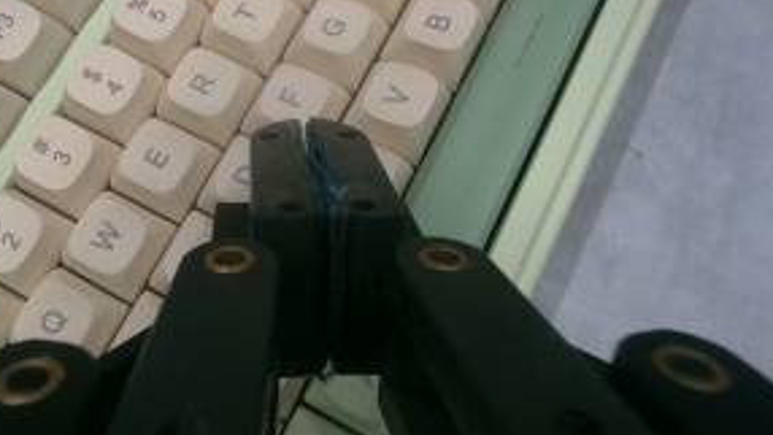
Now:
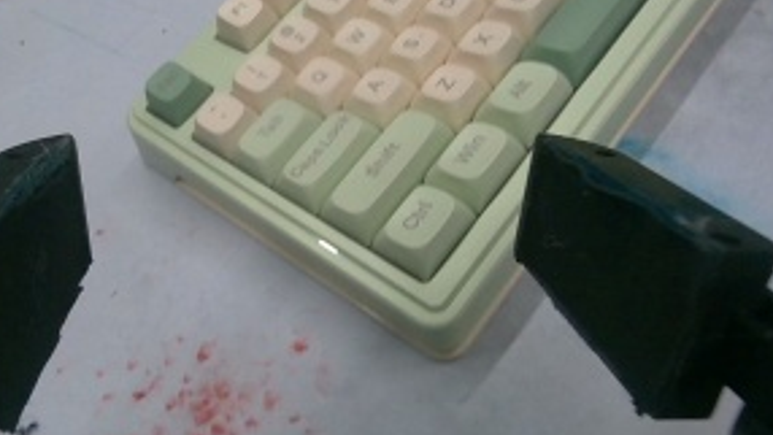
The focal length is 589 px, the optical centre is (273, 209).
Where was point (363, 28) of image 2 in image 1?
[116, 218]
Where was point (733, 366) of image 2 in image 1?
on the gripper
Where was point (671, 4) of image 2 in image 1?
[556, 184]
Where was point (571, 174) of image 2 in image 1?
on the gripper
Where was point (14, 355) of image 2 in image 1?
on the gripper
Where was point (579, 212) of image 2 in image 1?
on the gripper
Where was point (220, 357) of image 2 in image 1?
out of view
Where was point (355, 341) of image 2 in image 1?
out of view
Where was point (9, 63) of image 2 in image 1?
out of view
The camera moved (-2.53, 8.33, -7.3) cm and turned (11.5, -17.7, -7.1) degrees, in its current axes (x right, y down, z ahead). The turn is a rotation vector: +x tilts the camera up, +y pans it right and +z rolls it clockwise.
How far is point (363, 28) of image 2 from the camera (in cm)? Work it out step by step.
Match in image 1: (116, 218)
Lens distortion: small
Corrected for the turn = (116, 218) rotated by (-11.5, 17.7, 7.1) degrees = (293, 328)
Parallax in y = 328 − 28 = 300 px
Pixels from centre = 328 − 209 = 119 px
Depth = (focal length × move down − pixels from centre × move ahead) ÷ parallax = (589 × 8.33 − 119 × (-7.3)) ÷ 300 = (4906.37 − (-868.7)) ÷ 300 = 5775.07 ÷ 300 = 19.3 cm
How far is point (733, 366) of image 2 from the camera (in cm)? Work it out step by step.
Match in image 1: it moves with the camera, so can't triangulate
Estimated depth ≈ 7.0 cm
